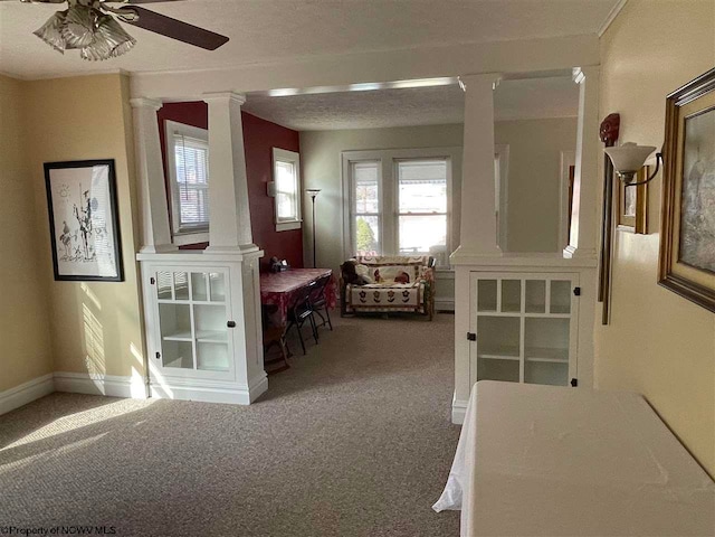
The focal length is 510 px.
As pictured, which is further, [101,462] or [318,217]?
[318,217]

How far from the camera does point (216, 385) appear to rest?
149 inches

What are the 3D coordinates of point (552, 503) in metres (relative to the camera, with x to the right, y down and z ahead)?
(0.53, 0.64, 1.37)

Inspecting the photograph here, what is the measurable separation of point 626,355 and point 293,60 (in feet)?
8.76

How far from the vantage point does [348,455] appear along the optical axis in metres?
2.95

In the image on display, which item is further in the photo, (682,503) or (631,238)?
(631,238)

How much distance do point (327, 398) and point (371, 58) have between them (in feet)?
7.98

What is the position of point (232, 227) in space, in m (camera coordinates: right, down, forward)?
(-0.90, -0.30, 3.66)

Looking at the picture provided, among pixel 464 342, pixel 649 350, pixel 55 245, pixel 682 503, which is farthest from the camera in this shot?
pixel 55 245

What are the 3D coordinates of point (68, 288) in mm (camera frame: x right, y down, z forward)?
(-2253, 153, 3939)

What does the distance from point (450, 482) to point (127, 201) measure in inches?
115

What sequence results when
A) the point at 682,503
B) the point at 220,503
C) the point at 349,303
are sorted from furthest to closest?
1. the point at 349,303
2. the point at 220,503
3. the point at 682,503

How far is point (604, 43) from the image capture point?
2.84 meters

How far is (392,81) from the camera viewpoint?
3271 mm

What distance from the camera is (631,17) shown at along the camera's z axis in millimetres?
2328

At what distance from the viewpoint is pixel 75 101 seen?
3691 mm

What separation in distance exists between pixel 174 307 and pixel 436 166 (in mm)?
4244

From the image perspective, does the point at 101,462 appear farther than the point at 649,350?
Yes

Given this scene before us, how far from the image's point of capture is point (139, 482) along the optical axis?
268cm

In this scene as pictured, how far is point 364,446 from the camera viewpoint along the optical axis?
120 inches

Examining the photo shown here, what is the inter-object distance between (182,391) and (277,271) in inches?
91.5

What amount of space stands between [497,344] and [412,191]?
157 inches

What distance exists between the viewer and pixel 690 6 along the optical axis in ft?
5.41
